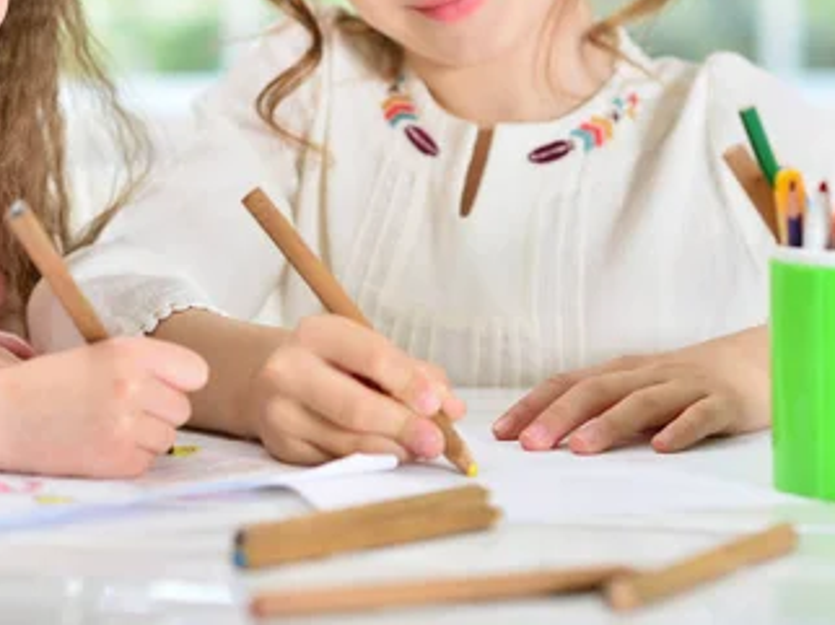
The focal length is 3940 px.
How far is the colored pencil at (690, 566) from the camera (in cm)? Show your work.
Edges: (607, 600), (798, 536)
Physical size across the view ≈ 7.8 cm
Apparent size = √((798 − 607)² + (600 − 536)²) = 201 px
Depth = focal length × physical size ÷ apparent size = 3940 × 7.8 ÷ 201 = 152.9 cm
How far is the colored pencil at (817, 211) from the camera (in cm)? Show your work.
Edges: (821, 180), (816, 251)
Physical size across the view ≈ 3.0 cm
Apparent size = √((821 − 816)² + (251 − 180)²) = 71 px
Depth = focal length × physical size ÷ apparent size = 3940 × 3.0 ÷ 71 = 166.5 cm
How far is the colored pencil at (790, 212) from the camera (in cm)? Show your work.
Edges: (790, 168), (790, 247)
Physical size across the view ≈ 3.4 cm
Apparent size = 247 − 168 = 79 px
Depth = focal length × physical size ÷ apparent size = 3940 × 3.4 ÷ 79 = 169.6 cm
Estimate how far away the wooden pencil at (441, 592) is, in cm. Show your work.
Edges: (248, 603), (629, 575)
Physical size across the view ≈ 14.4 cm
Apparent size = √((629 − 248)² + (603 − 575)²) = 382 px
Depth = focal length × physical size ÷ apparent size = 3940 × 14.4 ÷ 382 = 148.5 cm
